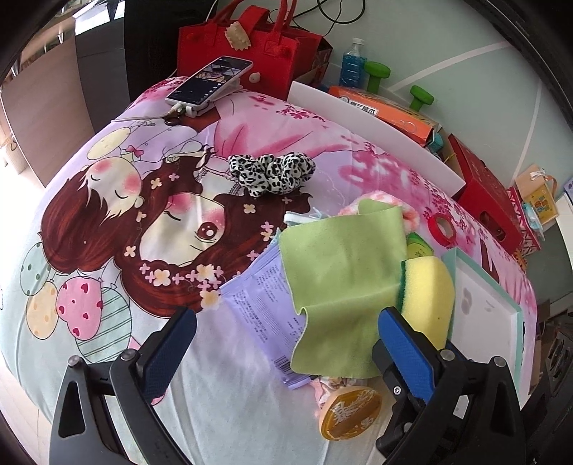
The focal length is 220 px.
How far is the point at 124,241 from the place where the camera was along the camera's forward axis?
0.168m

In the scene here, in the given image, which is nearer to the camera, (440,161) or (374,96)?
(440,161)

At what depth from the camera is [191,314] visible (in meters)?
0.105

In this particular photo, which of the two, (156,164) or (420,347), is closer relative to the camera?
(420,347)

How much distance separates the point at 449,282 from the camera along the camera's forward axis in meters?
0.140

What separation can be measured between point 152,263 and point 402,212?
236 millimetres

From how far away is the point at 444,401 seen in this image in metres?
0.041

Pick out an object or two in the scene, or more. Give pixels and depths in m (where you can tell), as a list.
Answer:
- purple packet (265, 297): 0.152 m
- leopard-print scrunchie (272, 172): 0.219 m
- phone (211, 82): 0.266 m
- sponge (426, 297): 0.129 m
- red bag (247, 47)

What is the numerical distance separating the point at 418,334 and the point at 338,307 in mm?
60

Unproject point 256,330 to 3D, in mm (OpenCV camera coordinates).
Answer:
(-21, 61, 150)

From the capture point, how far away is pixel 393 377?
95 millimetres

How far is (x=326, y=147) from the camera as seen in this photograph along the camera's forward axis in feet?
0.966

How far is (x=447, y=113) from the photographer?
443 mm

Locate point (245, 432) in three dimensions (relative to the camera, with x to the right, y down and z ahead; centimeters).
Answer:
(-3.1, 14.7, 12.5)

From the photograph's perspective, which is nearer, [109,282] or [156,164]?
[109,282]

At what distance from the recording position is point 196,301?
0.542 feet

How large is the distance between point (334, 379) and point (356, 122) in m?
0.400

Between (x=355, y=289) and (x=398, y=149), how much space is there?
338 mm
